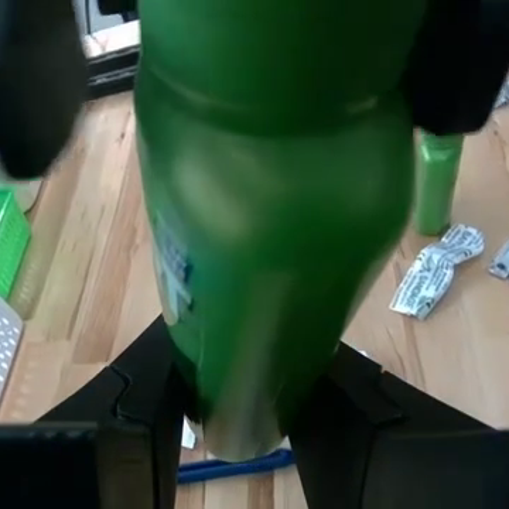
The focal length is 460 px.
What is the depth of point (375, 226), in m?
0.04
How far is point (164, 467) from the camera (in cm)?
7.3
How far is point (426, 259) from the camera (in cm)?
32.5
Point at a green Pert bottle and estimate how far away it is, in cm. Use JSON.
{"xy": [276, 125], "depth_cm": 4.1}
